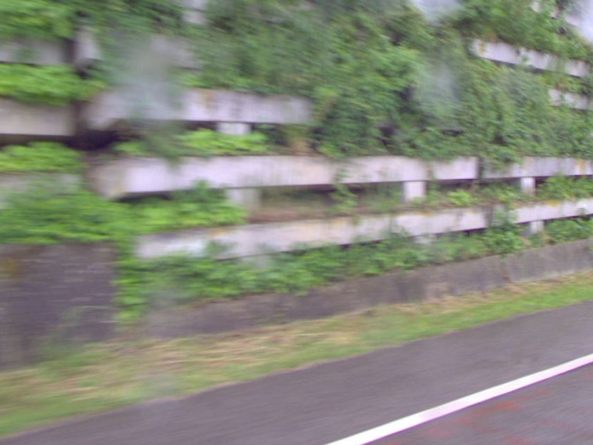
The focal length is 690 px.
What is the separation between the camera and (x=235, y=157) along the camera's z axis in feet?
20.3

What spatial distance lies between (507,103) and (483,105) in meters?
0.35

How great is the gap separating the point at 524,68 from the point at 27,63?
7.63 metres

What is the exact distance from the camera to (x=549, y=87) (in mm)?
10774

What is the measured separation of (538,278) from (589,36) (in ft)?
18.3

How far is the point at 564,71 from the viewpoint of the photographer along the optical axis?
11.2 metres

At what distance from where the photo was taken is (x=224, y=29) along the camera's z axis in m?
7.03

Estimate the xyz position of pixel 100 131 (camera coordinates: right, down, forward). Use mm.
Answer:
(-1794, -810, 6397)

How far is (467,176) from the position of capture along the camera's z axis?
856cm

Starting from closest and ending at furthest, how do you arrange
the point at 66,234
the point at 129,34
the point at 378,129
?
the point at 66,234 → the point at 129,34 → the point at 378,129

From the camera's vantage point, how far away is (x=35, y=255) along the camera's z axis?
4.92 m

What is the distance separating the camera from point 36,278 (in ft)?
16.2

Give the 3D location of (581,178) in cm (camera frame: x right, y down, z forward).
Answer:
(431, -63, 1030)

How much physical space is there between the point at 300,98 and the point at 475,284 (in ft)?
9.84

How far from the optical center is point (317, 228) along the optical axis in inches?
262

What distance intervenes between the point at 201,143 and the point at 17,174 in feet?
4.86

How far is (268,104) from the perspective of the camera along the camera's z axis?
6.57 meters

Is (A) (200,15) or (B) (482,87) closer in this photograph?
(A) (200,15)

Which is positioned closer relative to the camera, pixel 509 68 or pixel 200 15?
pixel 200 15

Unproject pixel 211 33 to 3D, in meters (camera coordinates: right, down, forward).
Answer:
(-0.81, -1.74, 6.56)

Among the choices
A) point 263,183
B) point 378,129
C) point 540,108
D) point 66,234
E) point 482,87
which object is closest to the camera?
point 66,234

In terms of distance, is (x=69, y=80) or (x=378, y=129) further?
(x=378, y=129)

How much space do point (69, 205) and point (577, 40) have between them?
9597mm
